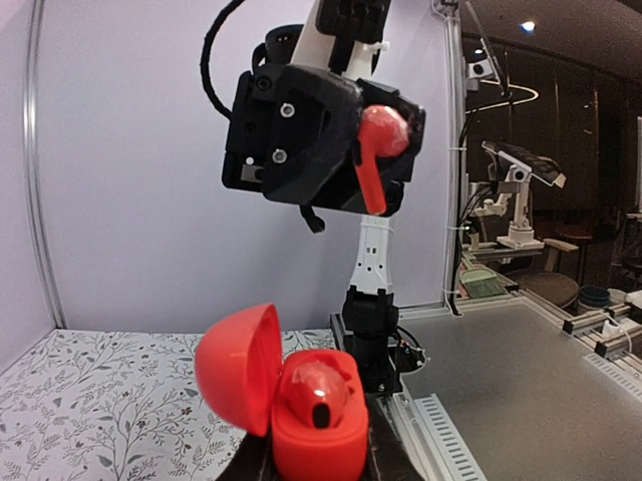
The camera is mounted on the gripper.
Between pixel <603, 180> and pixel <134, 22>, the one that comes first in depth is pixel <134, 22>.
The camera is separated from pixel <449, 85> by 686 mm.
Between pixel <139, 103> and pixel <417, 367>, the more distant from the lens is pixel <139, 103>.
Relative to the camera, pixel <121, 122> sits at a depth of 652 mm.
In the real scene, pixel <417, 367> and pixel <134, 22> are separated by 938 mm, point to point.
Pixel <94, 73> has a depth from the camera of 618 mm.
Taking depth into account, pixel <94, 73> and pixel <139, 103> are 156 mm apart.
